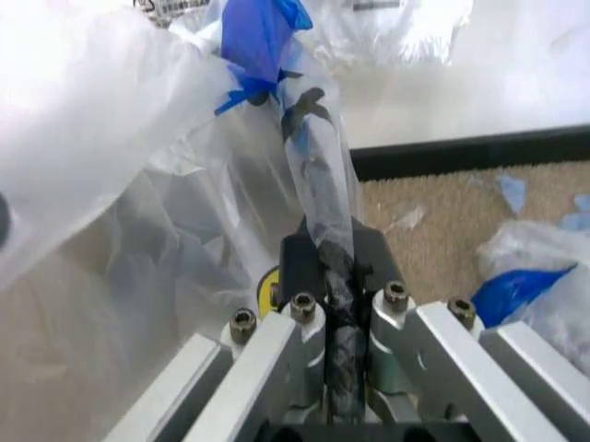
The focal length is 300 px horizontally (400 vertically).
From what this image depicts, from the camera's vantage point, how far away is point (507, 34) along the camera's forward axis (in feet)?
1.101

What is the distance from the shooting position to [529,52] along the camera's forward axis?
0.351 m

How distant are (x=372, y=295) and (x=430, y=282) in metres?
0.342

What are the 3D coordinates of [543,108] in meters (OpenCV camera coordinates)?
(0.341, -0.118, 0.402)

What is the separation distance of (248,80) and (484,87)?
375 mm

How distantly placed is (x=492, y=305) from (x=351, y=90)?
25.1cm

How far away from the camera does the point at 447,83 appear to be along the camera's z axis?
0.374 metres

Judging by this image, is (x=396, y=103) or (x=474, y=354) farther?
(x=396, y=103)

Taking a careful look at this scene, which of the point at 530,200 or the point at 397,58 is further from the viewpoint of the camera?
the point at 530,200

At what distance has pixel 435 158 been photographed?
0.450 m

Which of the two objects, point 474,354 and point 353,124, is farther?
point 353,124

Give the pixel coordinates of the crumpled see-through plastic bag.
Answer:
[318,185]

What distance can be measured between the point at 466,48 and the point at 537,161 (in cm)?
21.6

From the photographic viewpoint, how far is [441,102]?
15.45 inches

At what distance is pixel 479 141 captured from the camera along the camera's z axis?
431 millimetres

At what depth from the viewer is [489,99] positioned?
0.391 meters

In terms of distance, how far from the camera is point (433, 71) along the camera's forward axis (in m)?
0.364

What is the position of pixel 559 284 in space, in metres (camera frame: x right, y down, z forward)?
(0.259, 0.044, 0.288)
